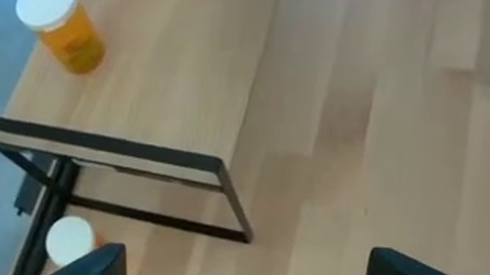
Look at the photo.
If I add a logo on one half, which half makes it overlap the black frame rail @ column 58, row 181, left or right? left
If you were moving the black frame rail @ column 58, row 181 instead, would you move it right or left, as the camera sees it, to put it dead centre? right
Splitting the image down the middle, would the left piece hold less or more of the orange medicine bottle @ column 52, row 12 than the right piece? more
